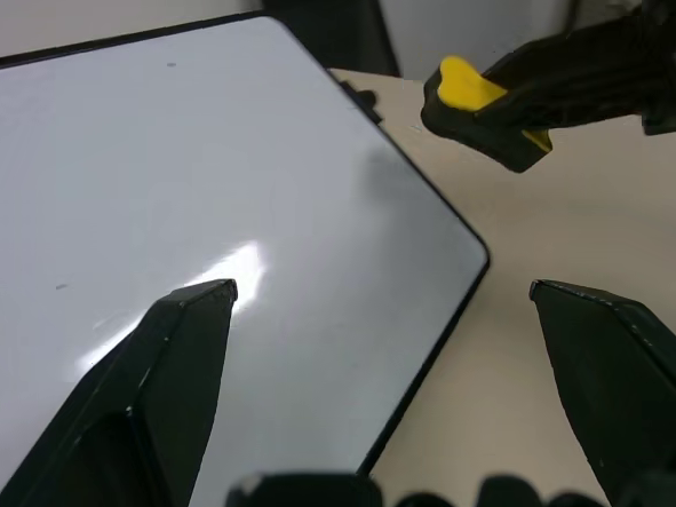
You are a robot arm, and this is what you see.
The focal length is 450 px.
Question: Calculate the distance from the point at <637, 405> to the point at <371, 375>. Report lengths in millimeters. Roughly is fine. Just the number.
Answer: 141

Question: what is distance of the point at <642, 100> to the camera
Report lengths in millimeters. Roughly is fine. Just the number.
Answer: 171

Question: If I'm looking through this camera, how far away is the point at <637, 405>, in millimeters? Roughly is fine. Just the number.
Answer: 67

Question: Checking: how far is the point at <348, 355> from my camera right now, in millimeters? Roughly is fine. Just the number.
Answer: 201

